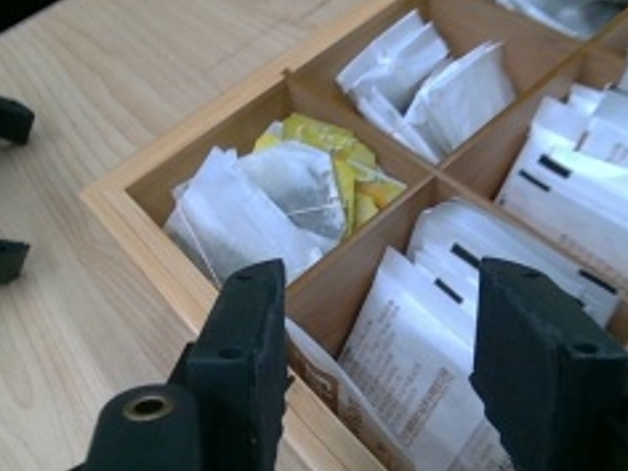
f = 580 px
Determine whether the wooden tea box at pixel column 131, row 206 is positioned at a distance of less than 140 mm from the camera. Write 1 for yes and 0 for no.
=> 0
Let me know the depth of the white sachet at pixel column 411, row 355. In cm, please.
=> 16.0 cm
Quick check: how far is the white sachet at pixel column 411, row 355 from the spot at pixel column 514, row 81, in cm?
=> 11.1 cm
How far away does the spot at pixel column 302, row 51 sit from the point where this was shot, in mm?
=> 209 mm
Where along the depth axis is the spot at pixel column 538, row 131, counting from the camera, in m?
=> 0.179 m
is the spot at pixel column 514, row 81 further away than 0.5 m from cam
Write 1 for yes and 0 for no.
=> 0
